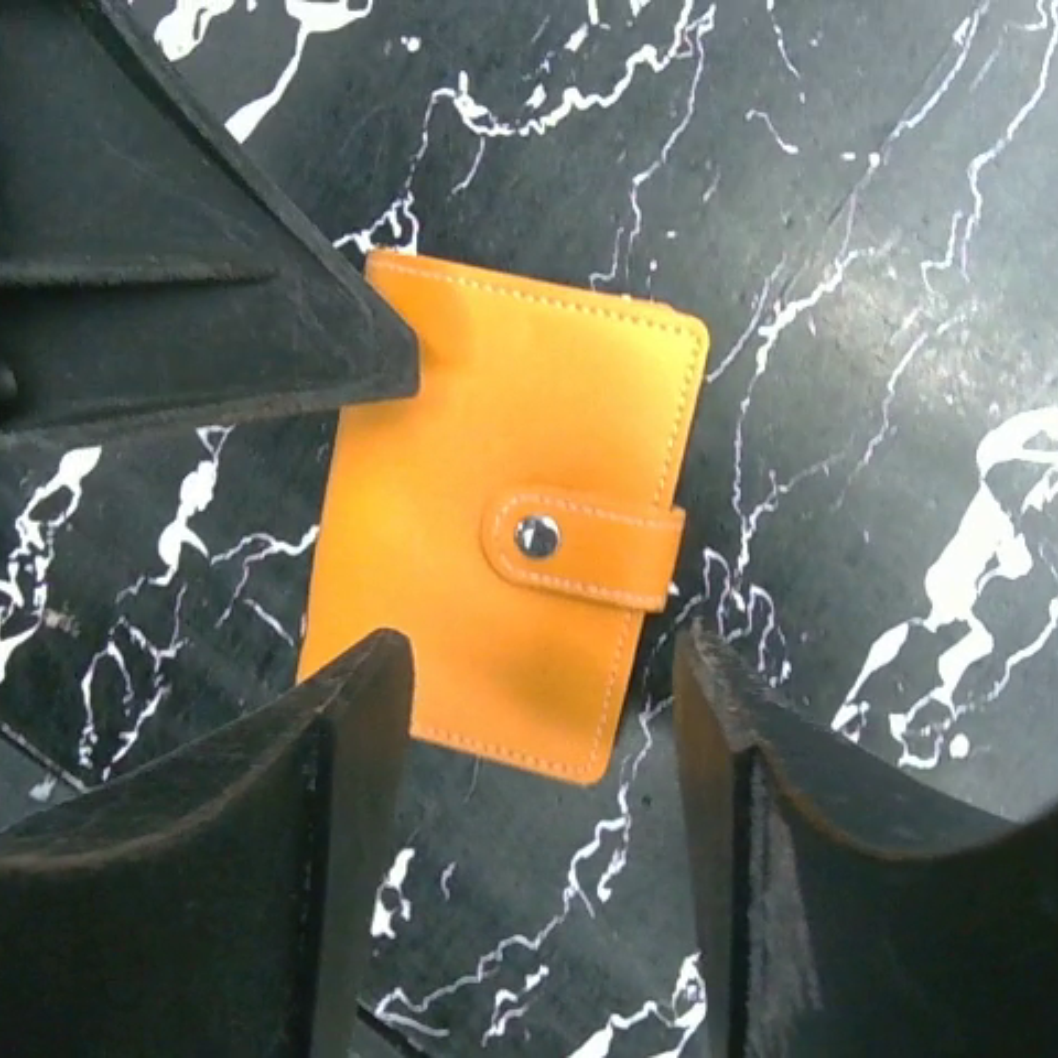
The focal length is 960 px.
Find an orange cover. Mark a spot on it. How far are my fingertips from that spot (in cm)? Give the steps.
Where the fingertips would meet: at (535, 652), depth ≈ 14.9 cm
Orange cover: at (503, 519), depth ≈ 20.3 cm
Ahead = object depth - fingertip depth = 20.3 - 14.9 = 5.4 cm
Right of the fingertips ≈ -1.0 cm
Down from the fingertips ≈ -2.2 cm
Distance = √(ahead² + right² + down²) = √(5.4² + (-1.0)² + (-2.2)²) = 5.9 cm
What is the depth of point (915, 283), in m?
0.201
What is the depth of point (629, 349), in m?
0.198
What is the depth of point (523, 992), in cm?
23.8
